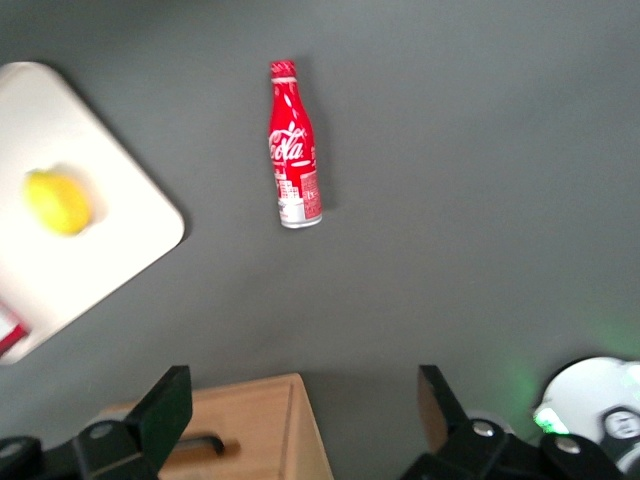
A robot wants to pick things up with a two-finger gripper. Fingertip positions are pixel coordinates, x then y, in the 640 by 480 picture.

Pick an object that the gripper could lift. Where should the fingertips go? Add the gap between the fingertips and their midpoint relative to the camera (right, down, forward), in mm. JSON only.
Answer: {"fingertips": [[263, 150], [322, 143]], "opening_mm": 71, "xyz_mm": [-37, -112, 458]}

